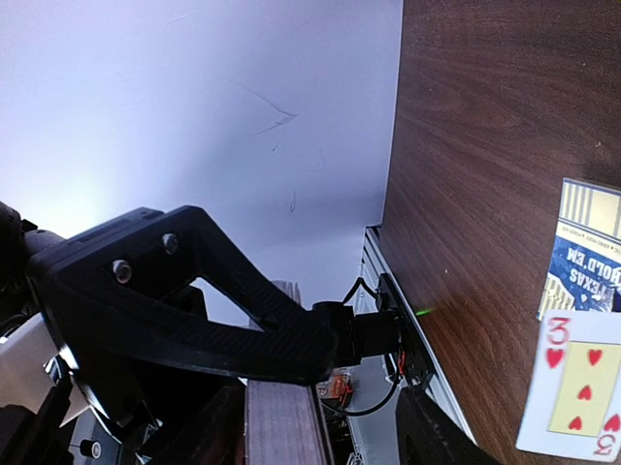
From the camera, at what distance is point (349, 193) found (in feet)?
1.862

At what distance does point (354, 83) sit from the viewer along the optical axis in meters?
0.464

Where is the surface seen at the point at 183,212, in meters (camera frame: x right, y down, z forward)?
(-0.047, -0.006, 0.112)

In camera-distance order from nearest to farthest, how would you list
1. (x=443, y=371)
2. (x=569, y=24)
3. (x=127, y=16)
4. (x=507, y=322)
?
(x=569, y=24), (x=507, y=322), (x=443, y=371), (x=127, y=16)

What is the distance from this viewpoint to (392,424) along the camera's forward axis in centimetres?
47.7

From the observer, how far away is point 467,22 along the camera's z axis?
0.241 m

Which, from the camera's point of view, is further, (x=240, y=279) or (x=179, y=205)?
(x=179, y=205)

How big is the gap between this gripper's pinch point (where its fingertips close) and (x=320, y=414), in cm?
2.9

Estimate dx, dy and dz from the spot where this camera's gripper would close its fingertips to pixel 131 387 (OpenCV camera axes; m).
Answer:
(-0.074, 0.007, 0.013)

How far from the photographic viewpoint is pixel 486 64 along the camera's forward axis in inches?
9.04

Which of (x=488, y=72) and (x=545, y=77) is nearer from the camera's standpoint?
(x=545, y=77)

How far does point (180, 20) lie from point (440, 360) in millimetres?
572

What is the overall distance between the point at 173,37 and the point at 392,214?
427 mm

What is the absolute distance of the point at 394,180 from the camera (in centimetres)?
47.1

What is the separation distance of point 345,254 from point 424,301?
26.5 cm

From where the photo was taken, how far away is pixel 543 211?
0.189m

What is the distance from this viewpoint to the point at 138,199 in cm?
52.2

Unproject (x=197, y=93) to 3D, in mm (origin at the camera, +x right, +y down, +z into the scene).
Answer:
(-179, -208, 450)

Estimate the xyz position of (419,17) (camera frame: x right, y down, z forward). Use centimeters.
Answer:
(12.6, -25.6, 32.8)

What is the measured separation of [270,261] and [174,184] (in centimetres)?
22.9

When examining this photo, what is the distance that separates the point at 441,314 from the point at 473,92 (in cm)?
23.4

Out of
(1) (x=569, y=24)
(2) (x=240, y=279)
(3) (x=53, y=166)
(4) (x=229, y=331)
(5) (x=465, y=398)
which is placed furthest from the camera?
(3) (x=53, y=166)

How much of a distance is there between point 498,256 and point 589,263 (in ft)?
0.366

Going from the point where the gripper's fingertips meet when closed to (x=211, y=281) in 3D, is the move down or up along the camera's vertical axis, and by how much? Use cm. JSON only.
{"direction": "up", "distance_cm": 3.6}

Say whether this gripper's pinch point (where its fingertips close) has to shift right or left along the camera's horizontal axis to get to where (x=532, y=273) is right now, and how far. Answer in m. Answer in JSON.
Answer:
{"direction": "right", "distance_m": 0.156}

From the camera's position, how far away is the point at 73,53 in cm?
37.0

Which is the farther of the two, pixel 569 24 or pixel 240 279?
pixel 569 24
